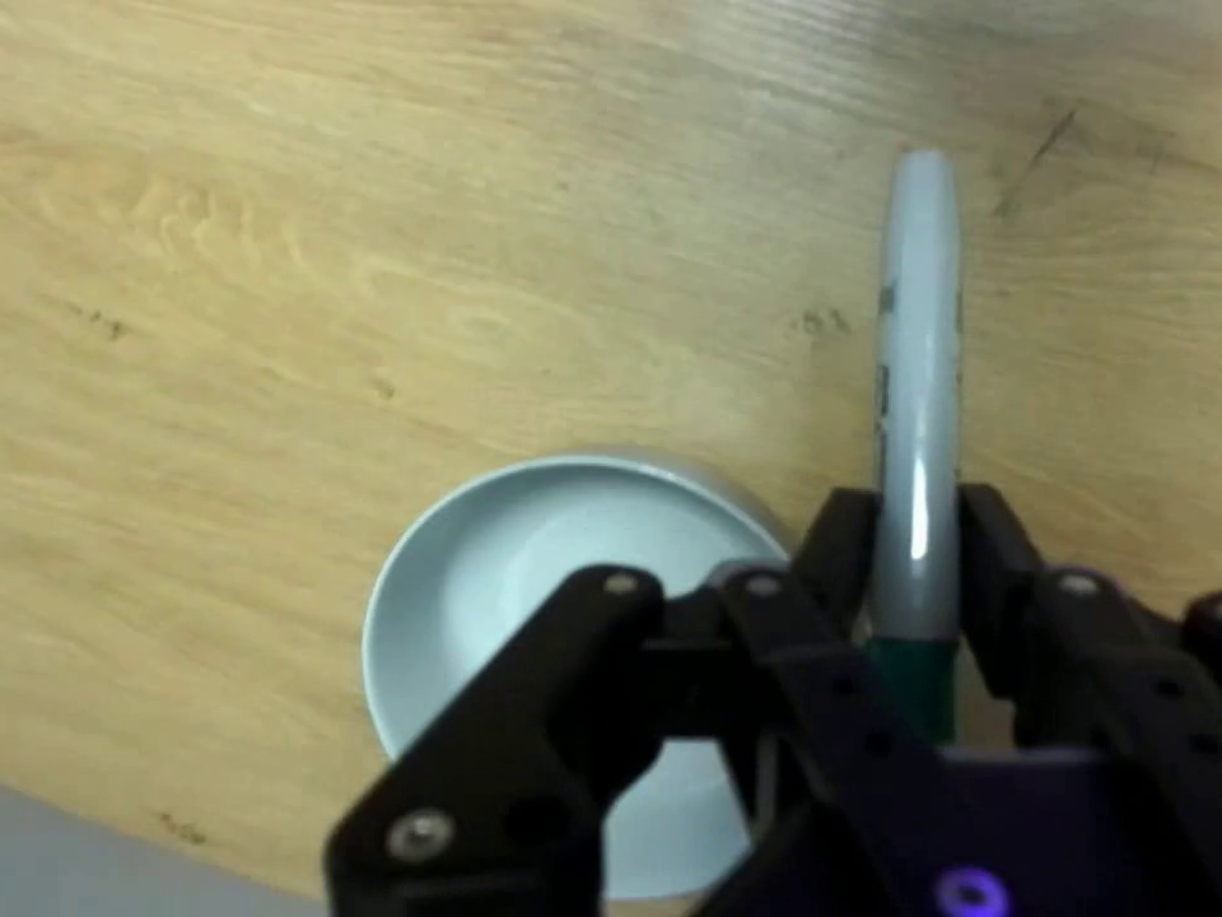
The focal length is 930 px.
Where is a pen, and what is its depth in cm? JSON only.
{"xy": [920, 371], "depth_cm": 16.4}
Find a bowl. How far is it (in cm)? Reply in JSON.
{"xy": [410, 611], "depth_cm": 36.9}
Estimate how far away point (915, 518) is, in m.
0.16
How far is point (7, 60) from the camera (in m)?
0.39
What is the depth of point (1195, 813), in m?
0.08
